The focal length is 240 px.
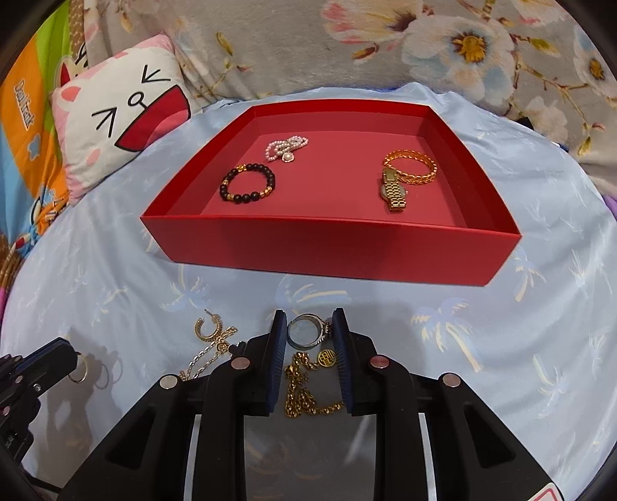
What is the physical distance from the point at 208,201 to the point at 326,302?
0.155 metres

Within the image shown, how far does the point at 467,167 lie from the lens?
0.158 metres

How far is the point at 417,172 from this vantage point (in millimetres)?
214

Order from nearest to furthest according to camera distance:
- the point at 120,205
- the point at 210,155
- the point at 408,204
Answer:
the point at 408,204
the point at 210,155
the point at 120,205

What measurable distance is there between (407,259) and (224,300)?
11.4cm

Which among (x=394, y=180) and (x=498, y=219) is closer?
(x=498, y=219)

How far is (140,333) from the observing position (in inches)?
5.19

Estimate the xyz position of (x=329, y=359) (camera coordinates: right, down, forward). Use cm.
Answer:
(1.0, 5.2, 11.7)

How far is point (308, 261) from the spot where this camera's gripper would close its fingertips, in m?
0.037

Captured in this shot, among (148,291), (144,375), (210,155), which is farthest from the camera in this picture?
(210,155)

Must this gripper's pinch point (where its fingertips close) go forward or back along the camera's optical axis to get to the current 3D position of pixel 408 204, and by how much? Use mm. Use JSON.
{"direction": "forward", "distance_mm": 57}

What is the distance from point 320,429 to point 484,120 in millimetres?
451

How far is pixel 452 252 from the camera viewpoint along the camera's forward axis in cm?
11.2

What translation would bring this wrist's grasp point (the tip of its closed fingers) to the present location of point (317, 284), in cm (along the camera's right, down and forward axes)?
(0.4, -2.1, 1.8)

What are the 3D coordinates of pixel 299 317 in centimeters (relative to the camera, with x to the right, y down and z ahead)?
(-0.6, 3.3, 13.4)

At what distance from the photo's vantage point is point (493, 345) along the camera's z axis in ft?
0.346

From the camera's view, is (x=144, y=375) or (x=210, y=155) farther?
(x=210, y=155)

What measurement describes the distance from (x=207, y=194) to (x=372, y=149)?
0.616 feet

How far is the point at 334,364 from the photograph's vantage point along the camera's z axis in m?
0.115

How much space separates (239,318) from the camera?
0.137 metres

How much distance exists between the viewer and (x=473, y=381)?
0.314 ft

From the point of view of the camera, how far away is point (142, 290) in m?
0.156

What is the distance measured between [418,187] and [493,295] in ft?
0.391

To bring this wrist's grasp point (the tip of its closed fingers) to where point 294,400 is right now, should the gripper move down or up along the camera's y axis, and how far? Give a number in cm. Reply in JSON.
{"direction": "down", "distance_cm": 3.4}

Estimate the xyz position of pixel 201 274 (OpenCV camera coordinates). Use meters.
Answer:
(-0.079, 0.011, 0.161)

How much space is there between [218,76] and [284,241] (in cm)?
54.1
